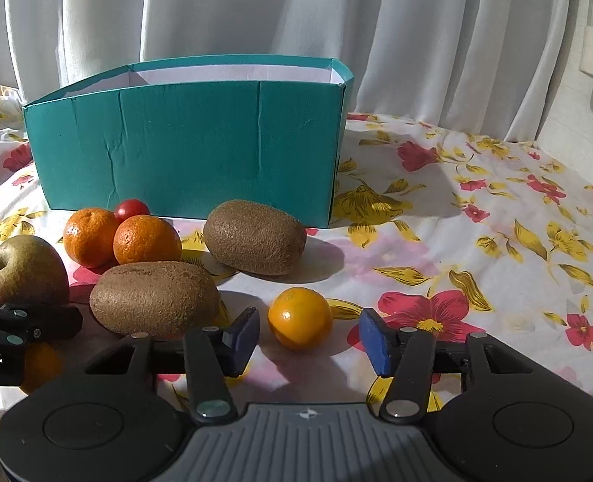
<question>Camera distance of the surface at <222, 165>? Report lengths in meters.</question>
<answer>The surface at <222, 165> sits 0.215 meters from the camera.</answer>
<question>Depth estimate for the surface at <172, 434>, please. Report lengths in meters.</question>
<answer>The distance between the lens and the surface at <172, 434> is 0.047 meters.</answer>
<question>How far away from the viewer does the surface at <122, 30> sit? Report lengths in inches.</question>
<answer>The z-distance from the camera to the surface at <122, 30> is 13.8 inches.</answer>
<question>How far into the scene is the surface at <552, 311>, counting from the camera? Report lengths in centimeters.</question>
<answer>The depth of the surface at <552, 311> is 17.7 centimeters.</answer>
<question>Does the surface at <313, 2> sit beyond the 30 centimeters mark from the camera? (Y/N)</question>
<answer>Y</answer>
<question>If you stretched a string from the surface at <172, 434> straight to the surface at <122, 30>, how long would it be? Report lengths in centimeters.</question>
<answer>The vector from the surface at <172, 434> to the surface at <122, 30> has a length of 52.2 centimeters.</answer>
